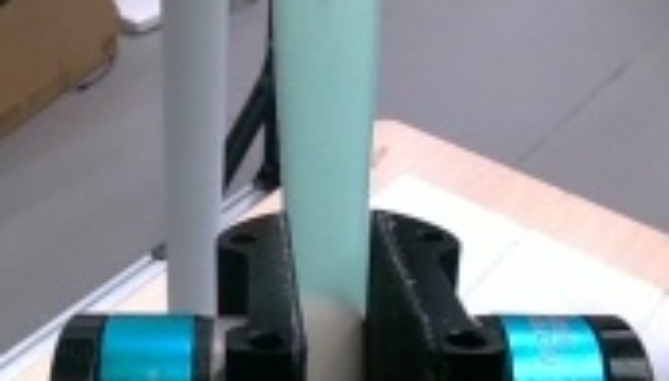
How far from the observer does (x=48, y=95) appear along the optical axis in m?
2.087

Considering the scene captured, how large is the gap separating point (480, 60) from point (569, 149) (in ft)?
1.527

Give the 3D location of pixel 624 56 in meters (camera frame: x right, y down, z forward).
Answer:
(0.821, -0.381, 2.545)

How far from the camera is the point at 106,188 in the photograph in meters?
1.854

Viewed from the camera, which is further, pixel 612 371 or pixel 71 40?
pixel 71 40

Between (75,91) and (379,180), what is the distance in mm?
1544

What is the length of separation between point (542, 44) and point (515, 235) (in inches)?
75.12

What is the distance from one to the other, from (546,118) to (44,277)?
4.305 ft

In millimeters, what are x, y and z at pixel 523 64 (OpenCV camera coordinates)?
(519, -350, 2458)

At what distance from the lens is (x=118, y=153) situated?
77.54 inches

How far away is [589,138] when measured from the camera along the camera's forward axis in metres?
2.159

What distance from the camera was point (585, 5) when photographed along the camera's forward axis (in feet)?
9.247

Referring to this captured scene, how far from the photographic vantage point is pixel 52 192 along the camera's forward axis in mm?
1818

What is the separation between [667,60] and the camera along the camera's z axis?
253.3 centimetres

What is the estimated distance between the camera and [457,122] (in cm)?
217.3
